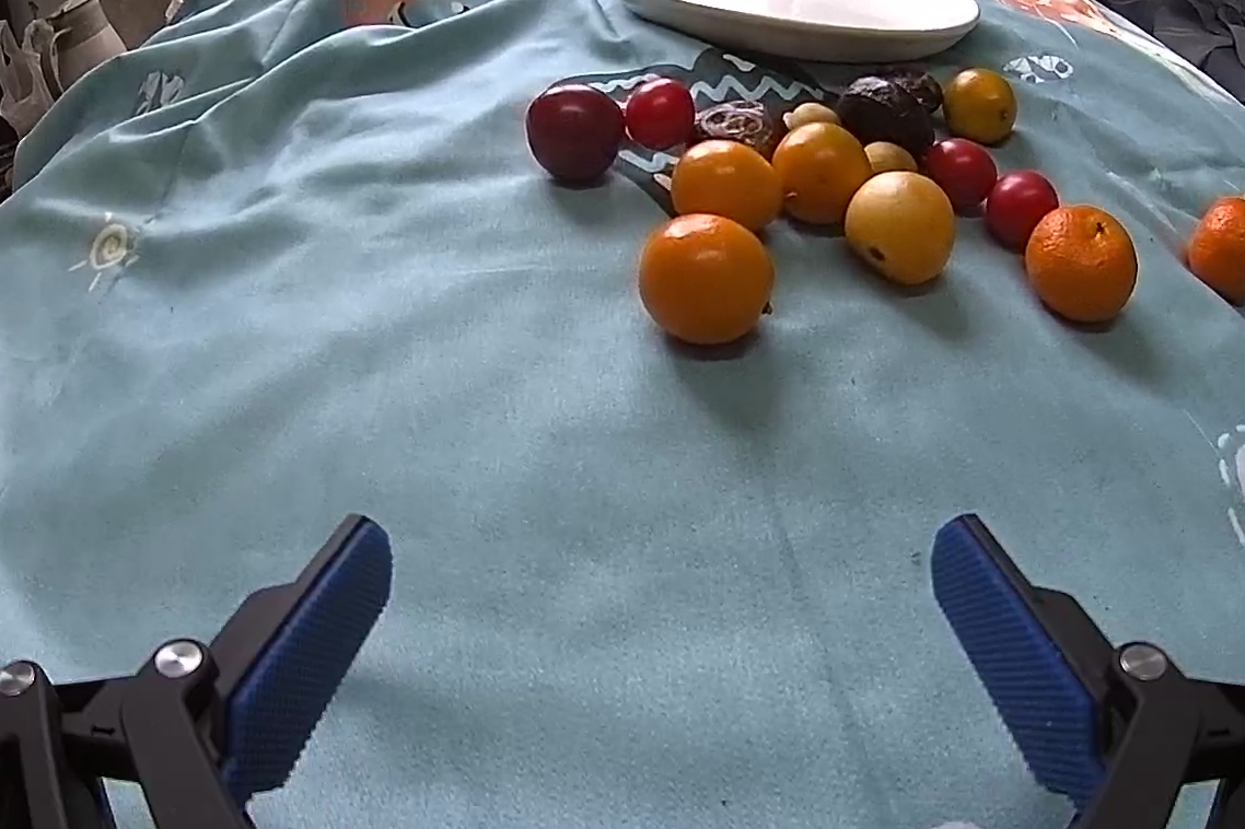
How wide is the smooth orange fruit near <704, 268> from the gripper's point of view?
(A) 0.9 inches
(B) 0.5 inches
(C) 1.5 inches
(C)

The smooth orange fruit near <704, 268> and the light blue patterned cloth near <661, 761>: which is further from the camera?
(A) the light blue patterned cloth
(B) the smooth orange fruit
(B)

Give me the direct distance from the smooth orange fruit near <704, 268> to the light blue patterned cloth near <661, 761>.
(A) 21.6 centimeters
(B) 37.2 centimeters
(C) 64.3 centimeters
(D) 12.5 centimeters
(D)

